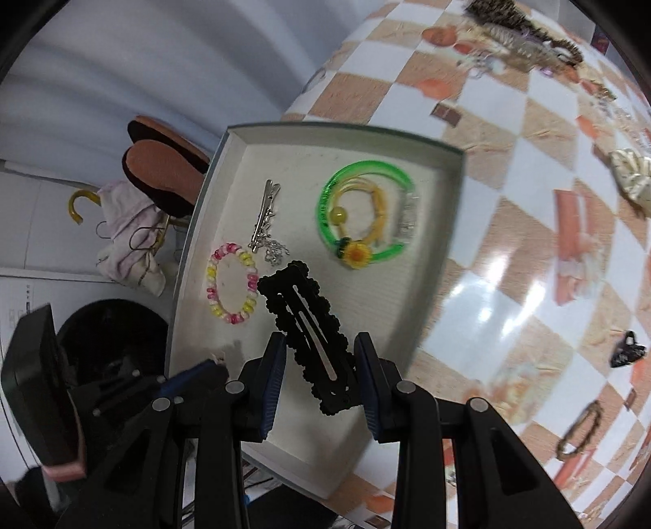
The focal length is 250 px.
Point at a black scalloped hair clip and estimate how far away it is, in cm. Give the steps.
Location: (304, 316)
Endpoints: (294, 349), (340, 325)
Apparent size = √((340 - 294)² + (349 - 325)²) = 52 px
Real size ≈ 2.7 cm
Distance = focal length · real size / apparent size = 250 · 2.7 / 52 = 13.0 cm
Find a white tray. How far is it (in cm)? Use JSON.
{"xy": [310, 449], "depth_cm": 19.2}
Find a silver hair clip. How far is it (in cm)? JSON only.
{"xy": [261, 239], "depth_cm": 21.4}
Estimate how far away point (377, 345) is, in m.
0.175
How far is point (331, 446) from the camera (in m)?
0.184
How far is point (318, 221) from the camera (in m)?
0.183
